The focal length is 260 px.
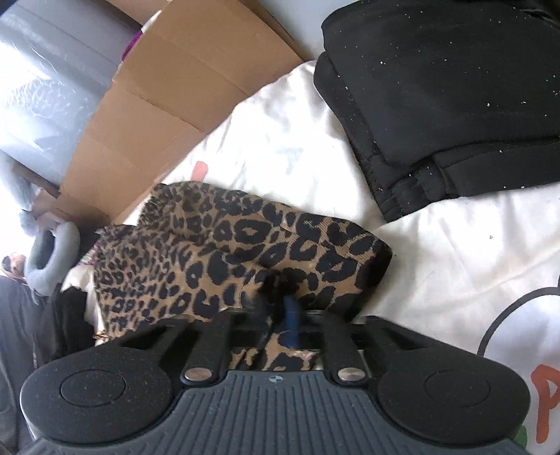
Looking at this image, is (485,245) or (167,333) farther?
(485,245)

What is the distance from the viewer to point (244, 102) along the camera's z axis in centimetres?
33.3

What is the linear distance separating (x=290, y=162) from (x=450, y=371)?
0.719ft

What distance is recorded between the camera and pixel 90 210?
691 mm

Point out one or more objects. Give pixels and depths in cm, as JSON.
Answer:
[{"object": "folded black garment", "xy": [455, 87], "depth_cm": 11.7}]

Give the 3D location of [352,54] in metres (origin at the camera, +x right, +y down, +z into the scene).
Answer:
(0.073, -0.173, 0.193)

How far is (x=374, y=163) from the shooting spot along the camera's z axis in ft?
0.540

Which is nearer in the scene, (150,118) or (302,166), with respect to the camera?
(302,166)

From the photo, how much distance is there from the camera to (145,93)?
34.5cm

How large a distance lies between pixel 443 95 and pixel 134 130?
1.663 feet

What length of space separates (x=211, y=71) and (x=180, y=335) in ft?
1.260

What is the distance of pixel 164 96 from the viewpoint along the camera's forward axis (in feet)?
1.171

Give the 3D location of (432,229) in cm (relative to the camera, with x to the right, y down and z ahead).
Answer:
(9.5, -0.4, 13.6)

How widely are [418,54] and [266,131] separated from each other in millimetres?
188

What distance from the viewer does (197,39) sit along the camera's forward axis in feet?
0.877

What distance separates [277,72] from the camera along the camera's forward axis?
0.338 m

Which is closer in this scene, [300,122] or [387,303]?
[387,303]

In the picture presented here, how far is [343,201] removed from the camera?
7.07 inches
